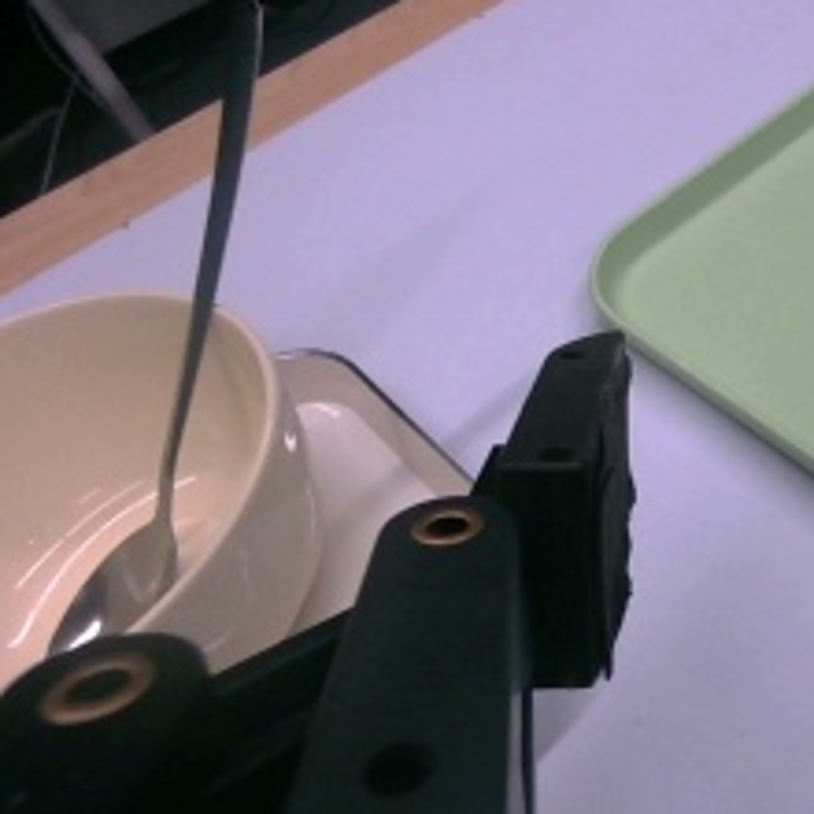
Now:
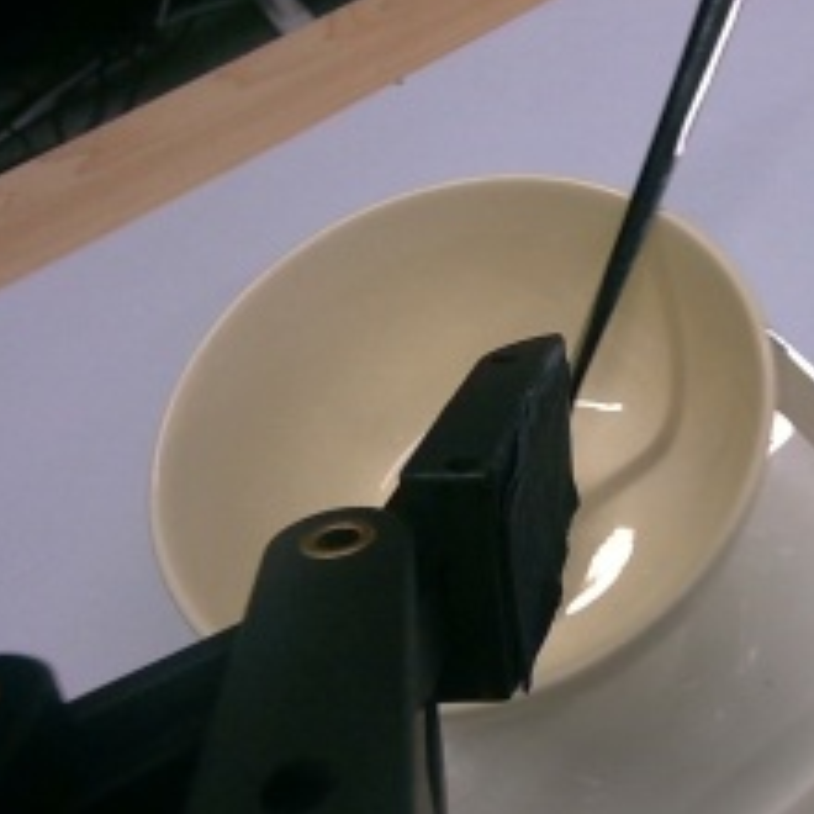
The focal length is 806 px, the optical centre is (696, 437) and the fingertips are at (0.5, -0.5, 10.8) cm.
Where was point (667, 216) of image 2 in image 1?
[221, 312]
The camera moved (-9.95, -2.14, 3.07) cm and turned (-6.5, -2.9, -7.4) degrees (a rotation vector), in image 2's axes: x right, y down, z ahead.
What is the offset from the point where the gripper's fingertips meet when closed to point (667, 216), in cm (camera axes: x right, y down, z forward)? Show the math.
In image 1: (221, 312)
Lens distortion: small
Corrected for the turn = (221, 312) rotated by (6.5, 2.9, 7.4) degrees = (288, 163)
Disparity in x = 288 - 667 = -379 px
Pixels from centre = 288 - 696 = -408 px
Depth = (focal length * move right - pixels from centre * move ahead) / disparity = (806 * (-9.95) - (-408) * 3.07) / (-379) = (-8019.7 - (-1252.56)) / (-379) = -6767.14 / (-379) = 17.9 cm
Right of the camera = (x - centre x) * depth / focal length = (667 - 696) * 17.9 / 806 = -0.6 cm
Down from the camera = (y - centre y) * depth / focal length = (216 - 437) * 17.9 / 806 = -4.9 cm
Offset = (right, down, depth) - fingertips = (-0.6, -4.9, 17.9) - (0.5, -0.5, 10.8) = (-1.1, -4.4, 7.1) cm
Between the fingers? no
